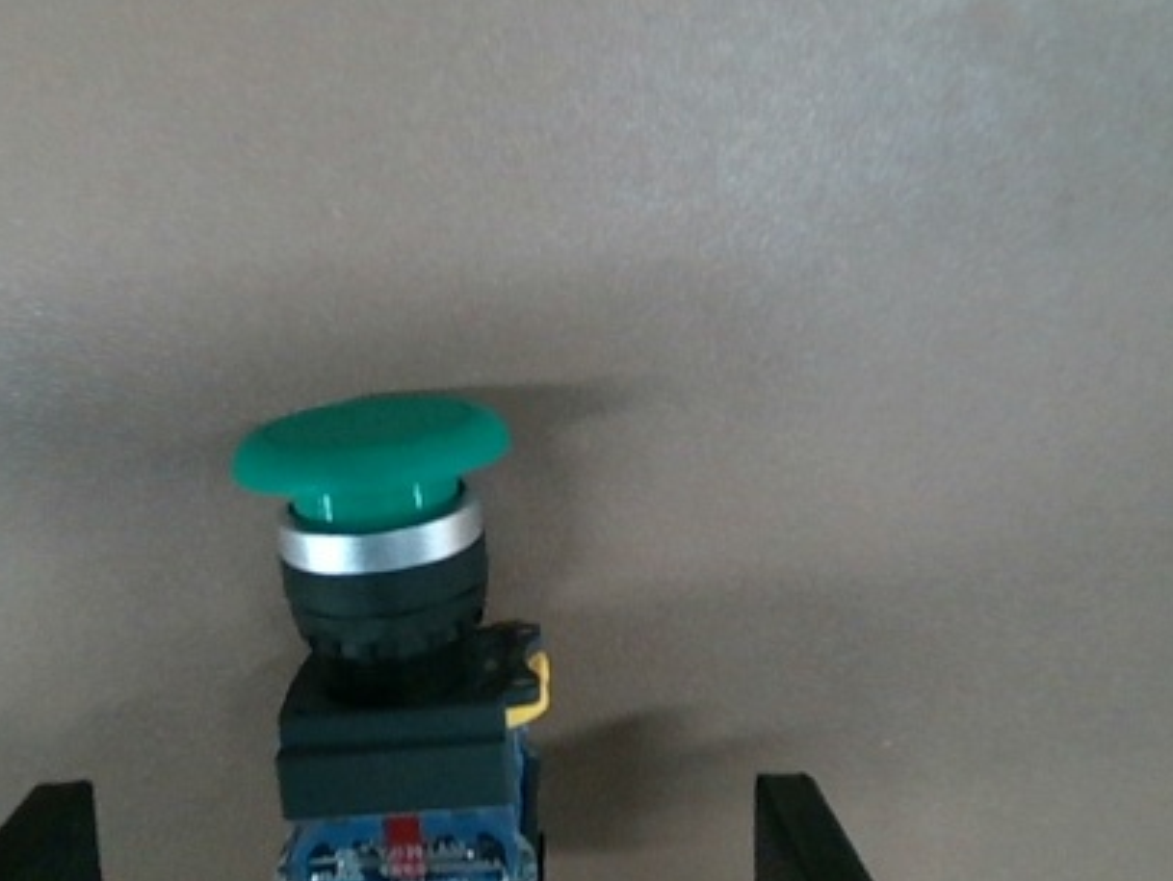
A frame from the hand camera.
Give me the longest visible dimension of the green cap @ x=368, y=460. (Unit: cm) Round it. Digits only.
4
Please report the distance between the lens and the green cap @ x=368, y=460. (Unit: cm) Round it. Digits only.
15
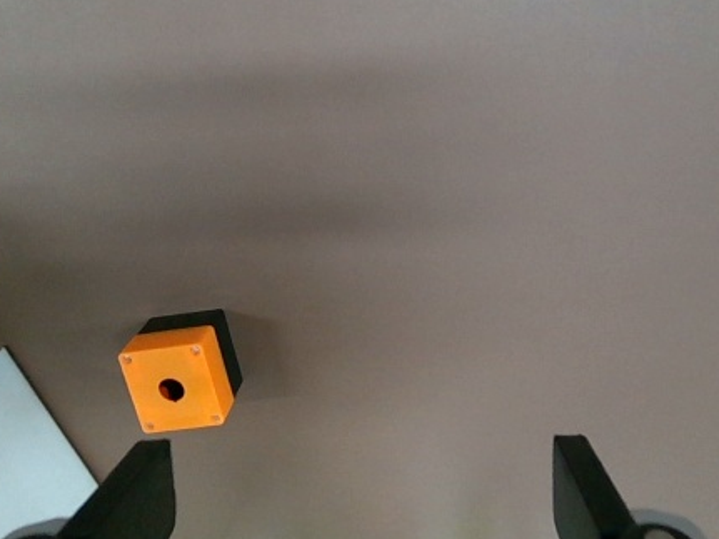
Please report the distance between the lens and the orange box @ x=181, y=371. (Unit: cm) Round it. Digits only.
52
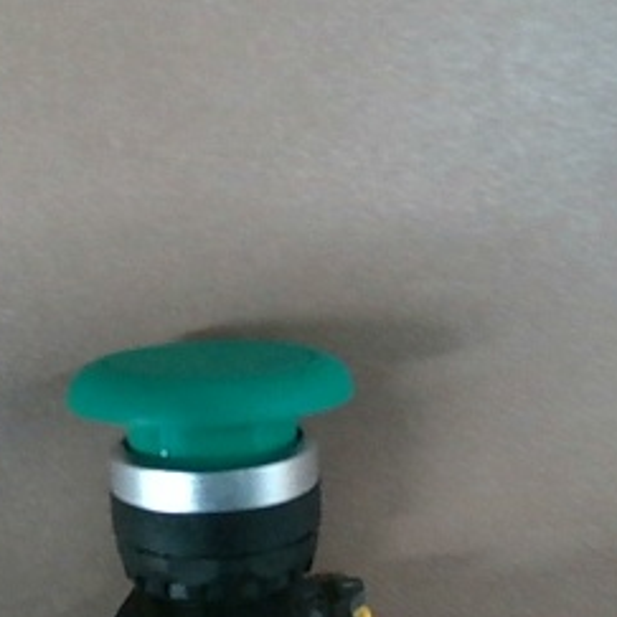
Please report the distance between the lens and the green cap @ x=194, y=402. (Unit: cm) Round it. Digits only.
13
